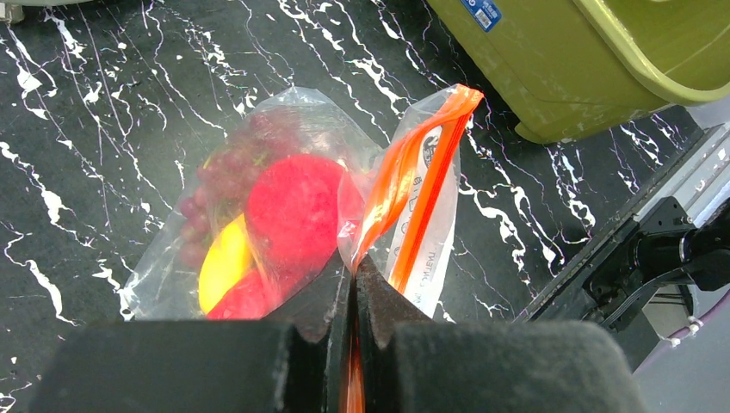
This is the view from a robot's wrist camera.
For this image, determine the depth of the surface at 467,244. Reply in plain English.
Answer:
The range from the camera to the surface at 467,244 is 39.7 cm.
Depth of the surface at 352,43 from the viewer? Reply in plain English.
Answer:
From the lens, the surface at 352,43 is about 40.5 cm away.
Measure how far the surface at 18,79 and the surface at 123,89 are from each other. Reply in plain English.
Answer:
The distance of the surface at 18,79 from the surface at 123,89 is about 7.8 cm.
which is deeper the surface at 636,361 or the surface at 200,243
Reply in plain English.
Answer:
Checking the surface at 636,361 against the surface at 200,243, the farther from the camera turns out to be the surface at 636,361.
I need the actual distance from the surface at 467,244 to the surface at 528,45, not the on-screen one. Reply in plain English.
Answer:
The distance of the surface at 467,244 from the surface at 528,45 is about 20.3 cm.
